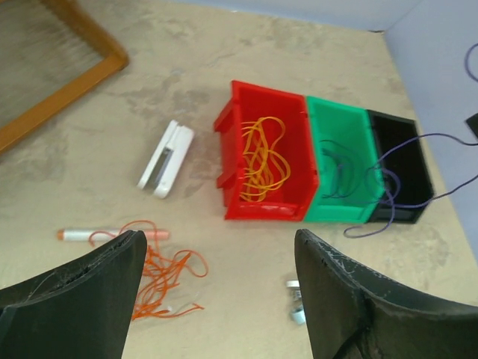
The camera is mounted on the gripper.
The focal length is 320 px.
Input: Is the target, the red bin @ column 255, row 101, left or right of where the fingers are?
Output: right
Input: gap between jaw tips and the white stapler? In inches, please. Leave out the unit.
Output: 11.2
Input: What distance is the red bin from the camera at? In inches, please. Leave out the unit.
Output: 18.0
